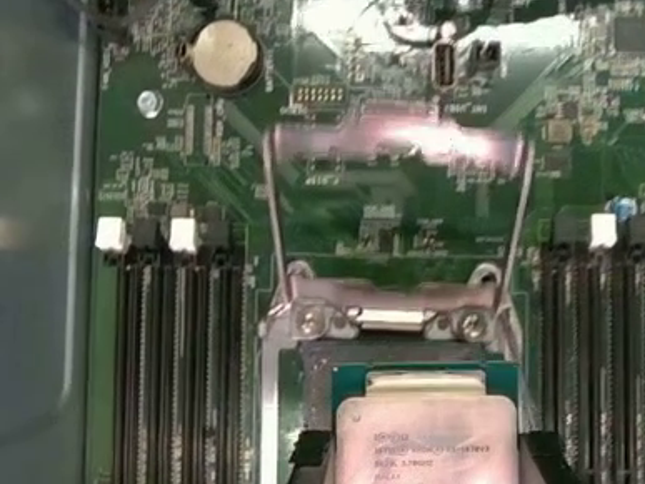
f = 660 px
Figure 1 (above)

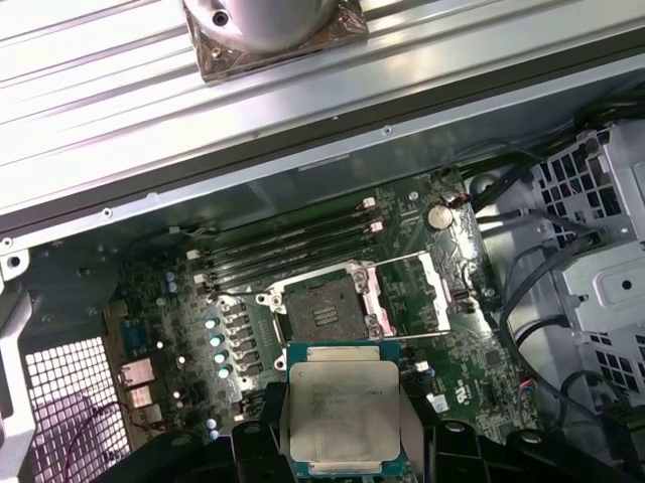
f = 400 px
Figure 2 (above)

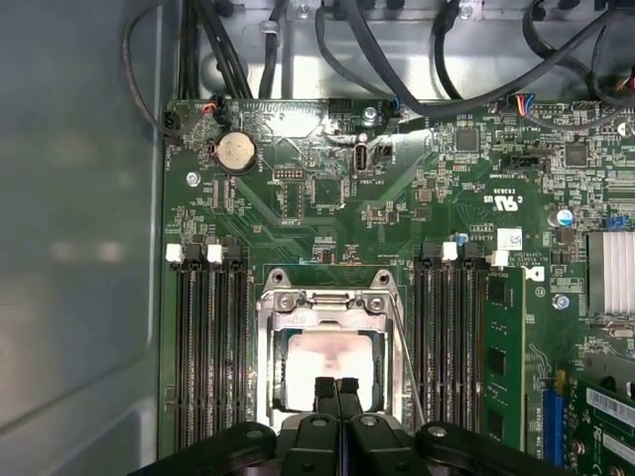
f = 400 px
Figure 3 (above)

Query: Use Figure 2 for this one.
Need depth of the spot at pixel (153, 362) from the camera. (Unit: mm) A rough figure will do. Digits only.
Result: 307
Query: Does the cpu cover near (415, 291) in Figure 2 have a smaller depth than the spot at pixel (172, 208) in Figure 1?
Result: no
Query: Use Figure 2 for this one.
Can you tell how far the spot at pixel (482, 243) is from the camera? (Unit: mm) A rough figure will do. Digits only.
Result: 332
